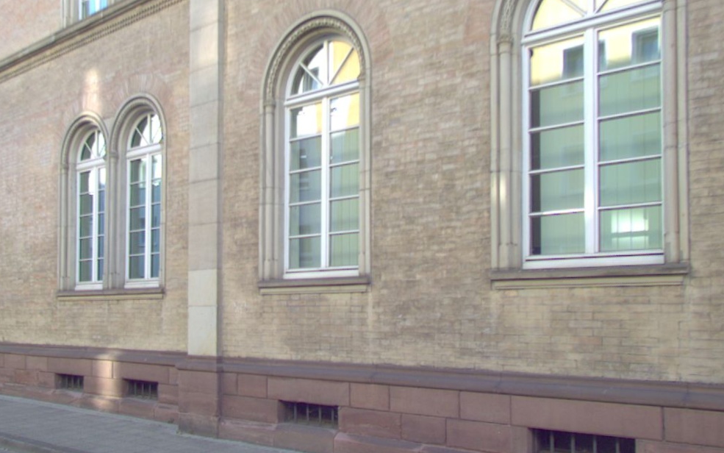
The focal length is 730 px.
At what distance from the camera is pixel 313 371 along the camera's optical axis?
7700 millimetres

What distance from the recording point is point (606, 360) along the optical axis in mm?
6080

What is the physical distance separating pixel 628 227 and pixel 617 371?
132cm

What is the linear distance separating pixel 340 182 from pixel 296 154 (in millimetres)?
614

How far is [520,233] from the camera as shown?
21.9ft

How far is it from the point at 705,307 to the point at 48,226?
9.82 m

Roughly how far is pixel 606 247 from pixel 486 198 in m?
1.06

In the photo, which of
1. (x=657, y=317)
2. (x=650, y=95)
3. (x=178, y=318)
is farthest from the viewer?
(x=178, y=318)

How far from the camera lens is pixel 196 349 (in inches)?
345

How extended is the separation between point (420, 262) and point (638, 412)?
2.29 meters

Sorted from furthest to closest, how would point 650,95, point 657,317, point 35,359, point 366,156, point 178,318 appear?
point 35,359, point 178,318, point 366,156, point 650,95, point 657,317

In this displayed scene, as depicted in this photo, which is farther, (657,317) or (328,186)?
(328,186)

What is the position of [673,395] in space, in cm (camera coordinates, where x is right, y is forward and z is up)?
(227, 571, -122)

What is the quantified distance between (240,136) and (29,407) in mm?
5832

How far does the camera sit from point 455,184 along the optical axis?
701cm

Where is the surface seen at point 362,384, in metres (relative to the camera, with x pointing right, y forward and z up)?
(0.00, 7.30, -1.53)

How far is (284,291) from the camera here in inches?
317

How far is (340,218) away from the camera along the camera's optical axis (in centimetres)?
859

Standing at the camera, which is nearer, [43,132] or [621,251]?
[621,251]

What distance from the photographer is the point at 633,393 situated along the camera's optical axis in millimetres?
5905

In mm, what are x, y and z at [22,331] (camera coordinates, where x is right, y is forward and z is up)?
(-5875, 11984, -1736)

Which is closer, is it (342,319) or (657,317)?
(657,317)

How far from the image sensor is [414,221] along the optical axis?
7205mm
